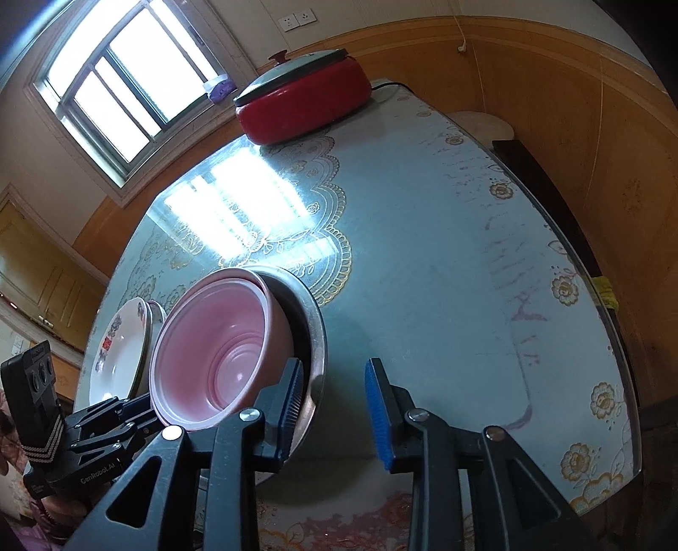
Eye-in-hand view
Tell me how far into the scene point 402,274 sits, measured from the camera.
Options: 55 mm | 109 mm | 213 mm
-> 213 mm
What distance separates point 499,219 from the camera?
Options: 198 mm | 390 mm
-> 198 mm
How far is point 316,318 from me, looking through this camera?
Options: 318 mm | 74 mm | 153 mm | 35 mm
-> 153 mm
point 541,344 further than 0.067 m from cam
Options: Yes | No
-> Yes
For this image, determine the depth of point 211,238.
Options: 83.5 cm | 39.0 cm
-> 39.0 cm
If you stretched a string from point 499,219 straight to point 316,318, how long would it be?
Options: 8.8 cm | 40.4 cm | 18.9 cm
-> 18.9 cm
